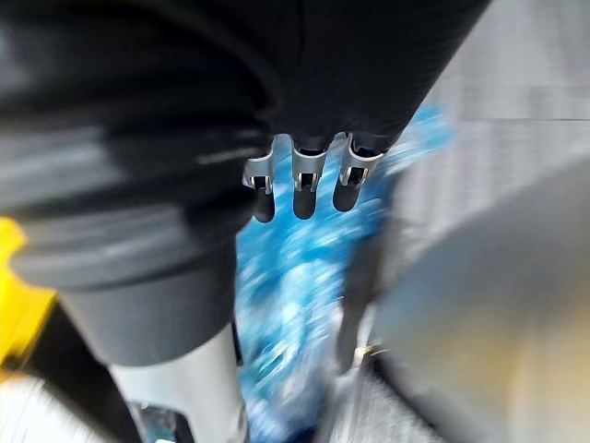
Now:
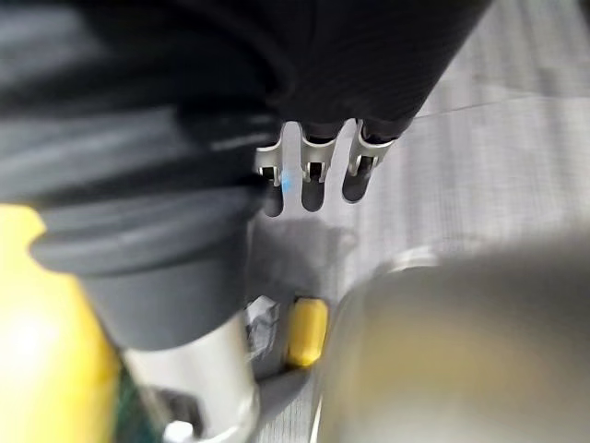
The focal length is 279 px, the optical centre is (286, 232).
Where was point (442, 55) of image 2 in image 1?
on the gripper
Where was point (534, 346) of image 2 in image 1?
out of view
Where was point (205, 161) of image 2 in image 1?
on the gripper
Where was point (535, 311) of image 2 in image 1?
out of view
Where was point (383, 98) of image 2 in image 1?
on the gripper
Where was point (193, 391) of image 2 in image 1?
on the gripper
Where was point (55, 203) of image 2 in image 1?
on the gripper
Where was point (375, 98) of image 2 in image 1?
on the gripper
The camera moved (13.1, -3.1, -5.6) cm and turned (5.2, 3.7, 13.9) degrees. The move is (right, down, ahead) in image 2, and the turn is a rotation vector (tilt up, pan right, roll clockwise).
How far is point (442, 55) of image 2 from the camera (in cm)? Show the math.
Same point in image 1: it moves with the camera, so can't triangulate
Estimated depth ≈ 5.8 cm
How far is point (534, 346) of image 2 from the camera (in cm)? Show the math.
Same point in image 1: out of view, so can't triangulate
Estimated depth ≈ 16.2 cm
